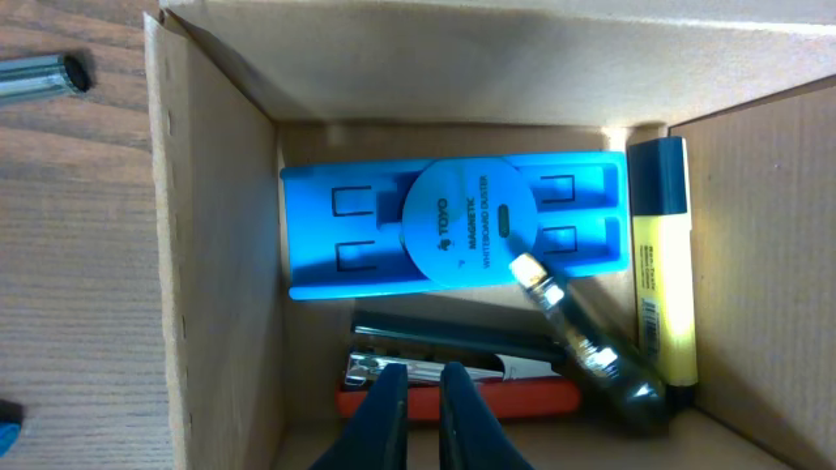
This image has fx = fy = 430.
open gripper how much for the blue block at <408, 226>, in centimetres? 5.0
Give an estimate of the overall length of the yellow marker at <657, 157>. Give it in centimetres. 11.8
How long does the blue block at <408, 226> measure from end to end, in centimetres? 14.5
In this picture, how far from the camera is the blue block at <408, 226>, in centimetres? 16.2
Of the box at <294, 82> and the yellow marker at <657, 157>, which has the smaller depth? box
